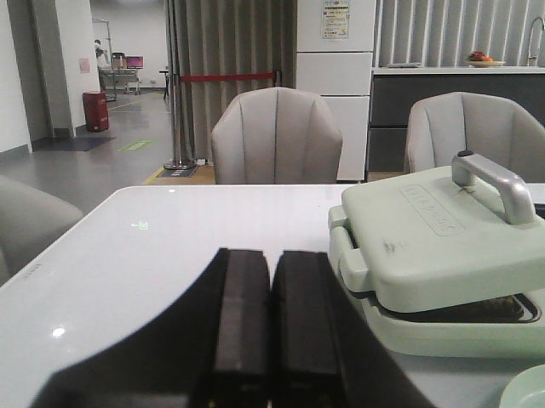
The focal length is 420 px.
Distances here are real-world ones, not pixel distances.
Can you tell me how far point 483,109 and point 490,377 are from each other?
120.5cm

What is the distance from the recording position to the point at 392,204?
0.48 metres

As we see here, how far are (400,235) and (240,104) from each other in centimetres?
128.0

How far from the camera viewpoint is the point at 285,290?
0.303ft

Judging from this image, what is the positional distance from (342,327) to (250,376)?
0.02 metres

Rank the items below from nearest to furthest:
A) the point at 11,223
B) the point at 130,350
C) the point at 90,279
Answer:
the point at 130,350
the point at 90,279
the point at 11,223

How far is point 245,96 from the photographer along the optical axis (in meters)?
1.61

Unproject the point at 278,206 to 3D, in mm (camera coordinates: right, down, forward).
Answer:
(11, 42, 821)

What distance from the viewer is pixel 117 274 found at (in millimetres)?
568

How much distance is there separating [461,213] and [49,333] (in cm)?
44.5

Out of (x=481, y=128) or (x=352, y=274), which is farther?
(x=481, y=128)

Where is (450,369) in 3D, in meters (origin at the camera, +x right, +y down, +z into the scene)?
(0.161, 0.168, 0.384)

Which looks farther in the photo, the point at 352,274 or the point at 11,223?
the point at 11,223

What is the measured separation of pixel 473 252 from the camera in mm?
354

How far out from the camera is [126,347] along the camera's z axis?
0.231 feet

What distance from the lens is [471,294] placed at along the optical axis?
34.4 cm

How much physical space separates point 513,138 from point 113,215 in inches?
48.38

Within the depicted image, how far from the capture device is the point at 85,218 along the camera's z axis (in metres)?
0.77

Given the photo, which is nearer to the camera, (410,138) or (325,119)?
(410,138)

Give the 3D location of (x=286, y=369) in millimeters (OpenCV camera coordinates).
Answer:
(2, 31, 71)

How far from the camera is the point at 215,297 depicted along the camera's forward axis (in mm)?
88

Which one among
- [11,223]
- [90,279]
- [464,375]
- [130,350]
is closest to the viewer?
[130,350]

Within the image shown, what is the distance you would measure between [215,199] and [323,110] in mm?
816
